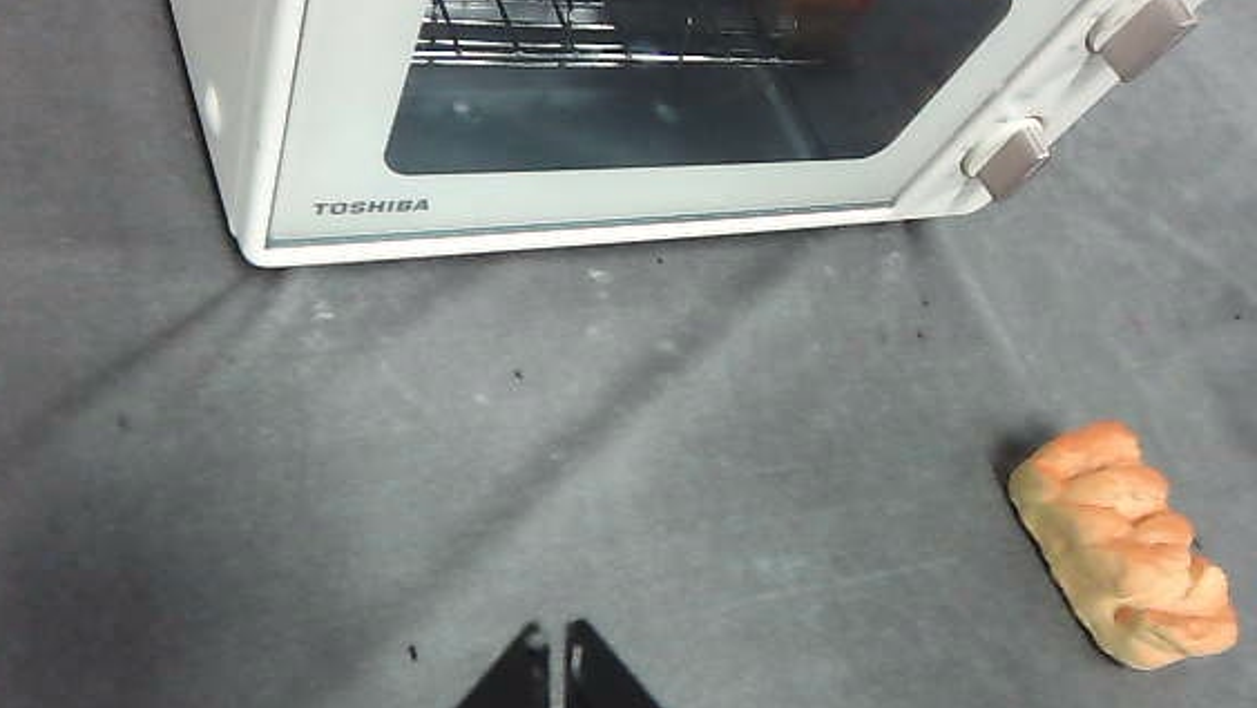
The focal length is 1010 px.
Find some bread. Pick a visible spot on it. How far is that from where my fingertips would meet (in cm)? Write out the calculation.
Where the fingertips would meet: at (558, 614), depth ≈ 13.3 cm
Bread: at (1150, 599), depth ≈ 41.4 cm
Ahead = object depth - fingertip depth = 41.4 - 13.3 = 28.1 cm
Right of the fingertips ≈ 24.0 cm
Down from the fingertips ≈ 5.0 cm
Total distance = sqrt(ahead^2 + right^2 + down^2) = sqrt(28.1^2 + 24.0^2 + 5.0^2) = 37.3 cm
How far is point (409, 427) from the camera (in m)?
0.375
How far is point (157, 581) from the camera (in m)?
0.316
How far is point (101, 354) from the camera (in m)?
0.347
